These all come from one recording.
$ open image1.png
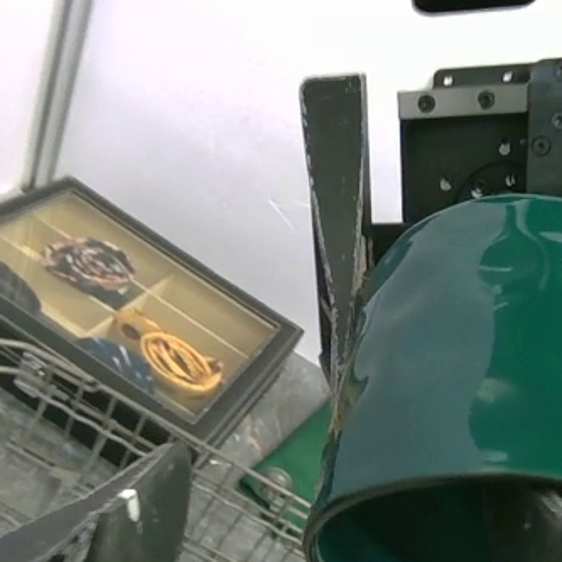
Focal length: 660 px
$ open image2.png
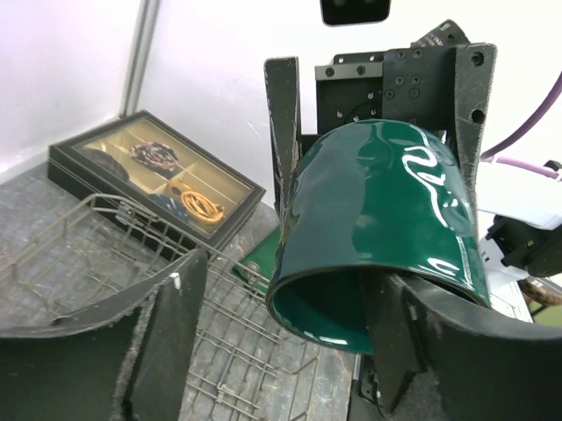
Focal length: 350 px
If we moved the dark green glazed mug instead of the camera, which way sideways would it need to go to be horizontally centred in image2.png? left
